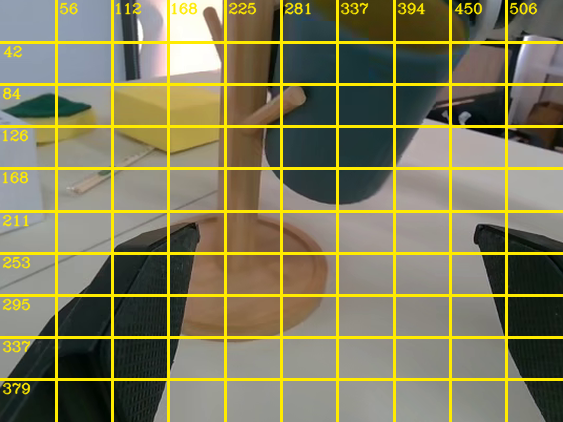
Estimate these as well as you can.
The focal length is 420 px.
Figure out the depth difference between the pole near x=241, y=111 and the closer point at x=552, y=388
5.9 inches.
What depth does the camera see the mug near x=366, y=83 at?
6.7 inches.
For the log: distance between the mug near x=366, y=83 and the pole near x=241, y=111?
2.9 inches.
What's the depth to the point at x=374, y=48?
6.3 inches.
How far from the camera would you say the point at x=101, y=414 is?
2.5 inches.
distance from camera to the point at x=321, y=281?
10.8 inches.
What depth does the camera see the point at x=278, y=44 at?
7.9 inches.
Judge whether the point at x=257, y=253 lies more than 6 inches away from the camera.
Yes.
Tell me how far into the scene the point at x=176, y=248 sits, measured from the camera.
3.5 inches.
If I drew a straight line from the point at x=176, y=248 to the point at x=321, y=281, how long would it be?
7.7 inches.
